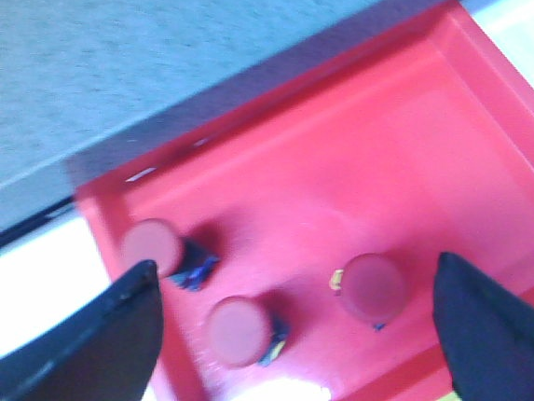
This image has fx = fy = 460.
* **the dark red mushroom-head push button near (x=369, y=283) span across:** 0.035 m
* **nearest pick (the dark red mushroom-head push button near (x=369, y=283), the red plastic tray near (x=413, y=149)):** the dark red mushroom-head push button
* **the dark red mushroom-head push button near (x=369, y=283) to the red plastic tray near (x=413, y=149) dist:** 0.139 m
